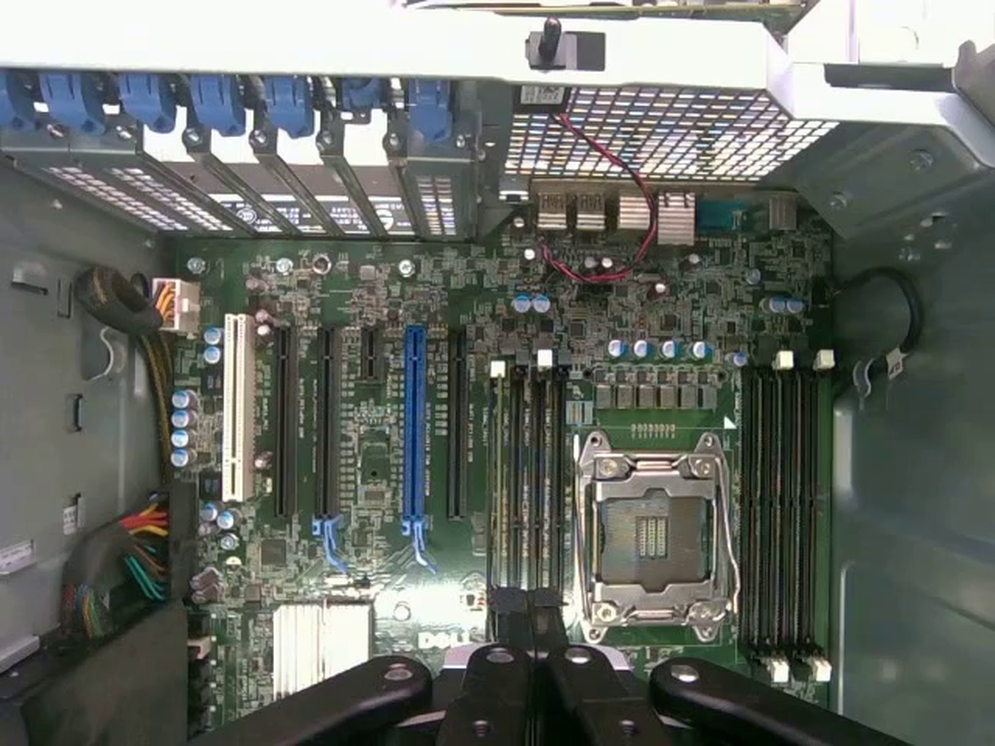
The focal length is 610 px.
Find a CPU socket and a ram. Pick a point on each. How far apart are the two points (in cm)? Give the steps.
CPU socket: at (652, 529), depth: about 30.0 cm
Ram: at (499, 468), depth: about 29.9 cm
Gap across the image: about 8.1 cm
Depth gap = 30.0 - 29.9 = 0.1 cm
Straight-line distance = sqrt(gap across the image^2 + depth gap^2) = sqrt(8.1^2 + 0.1^2) = 8.1 cm
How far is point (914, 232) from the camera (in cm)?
23.4
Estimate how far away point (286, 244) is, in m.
0.297
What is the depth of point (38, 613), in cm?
21.3
